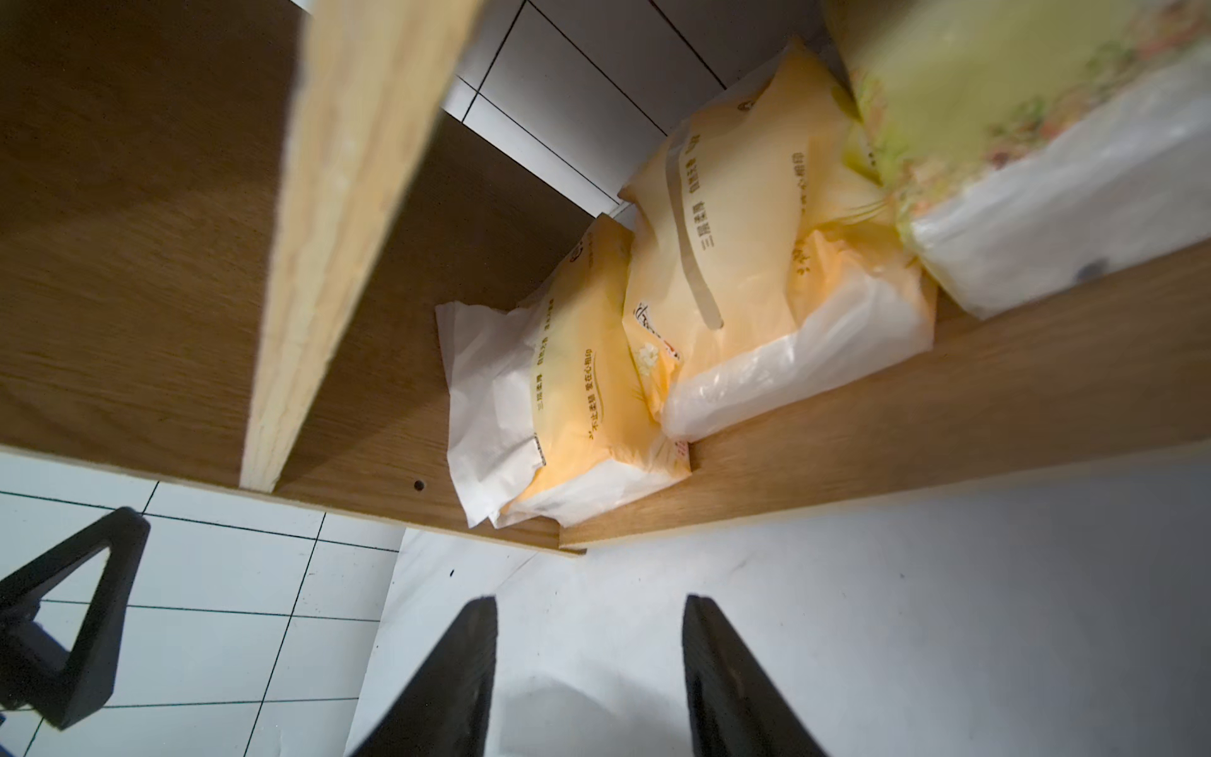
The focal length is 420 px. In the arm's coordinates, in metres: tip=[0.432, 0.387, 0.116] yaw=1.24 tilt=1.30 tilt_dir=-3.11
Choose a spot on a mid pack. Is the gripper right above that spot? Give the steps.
Mid pack: pixel (753, 262)
Spot straight below the gripper: (819, 658)
Gap right in the picture ≈ 0.050 m, ignoring height (the point only appears left of the landing spot because of the viewpoint)
Gap up in the picture ≈ 0.084 m
Picture right, in the arm's axes = (cos(yaw), sin(yaw)) = (cos(1.24), sin(1.24)) = (0.325, 0.946)
Picture up, in the arm's axes = (-sin(yaw), cos(yaw)) = (-0.946, 0.325)
Move = gap right × picture right + gap up × picture up = 0.050 × (0.325, 0.946) + 0.084 × (-0.946, 0.325) = (-0.063, 0.075) m
New position = tip + move = (0.432, 0.387) + (-0.063, 0.075) = (0.369, 0.462) m
Distance to move = √((-0.063)² + 0.075²) = 0.098 m
Lined up (within 0.02 m)? 0.098 ≥ 0.02, so no
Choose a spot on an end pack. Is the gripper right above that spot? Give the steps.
End pack: pixel (590, 405)
Spot straight below the gripper: (819, 658)
Gap right in the picture ≈ -0.027 m
Gap up in the picture ≈ 0.076 m
Picture right, in the arm's axes = (cos(yaw), sin(yaw)) = (cos(1.24), sin(1.24)) = (0.325, 0.946)
Picture up, in the arm's axes = (-sin(yaw), cos(yaw)) = (-0.946, 0.325)
Move = gap right × picture right + gap up × picture up = -0.027 × (0.325, 0.946) + 0.076 × (-0.946, 0.325) = (-0.081, -0.001) m
New position = tip + move = (0.432, 0.387) + (-0.081, -0.001) = (0.351, 0.386) m
Distance to move = √((-0.081)² + (-0.001)²) = 0.081 m
Lined up (within 0.02 m)? 0.081 ≥ 0.02, so no
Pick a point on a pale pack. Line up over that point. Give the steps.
Pale pack: pixel (1017, 132)
Spot straight below the gripper: (819, 658)
Gap right in the picture ≈ 0.104 m
Gap up in the picture ≈ 0.067 m
Picture right, in the arm's axes = (cos(yaw), sin(yaw)) = (cos(1.24), sin(1.24)) = (0.325, 0.946)
Picture up, in the arm's axes = (-sin(yaw), cos(yaw)) = (-0.946, 0.325)
Move = gap right × picture right + gap up × picture up = 0.104 × (0.325, 0.946) + 0.067 × (-0.946, 0.325) = (-0.030, 0.120) m
New position = tip + move = (0.432, 0.387) + (-0.030, 0.120) = (0.402, 0.507) m
Distance to move = √((-0.030)² + 0.120²) = 0.124 m
Lined up before moving (within 0.02 m)? 0.124 ≥ 0.02, so no
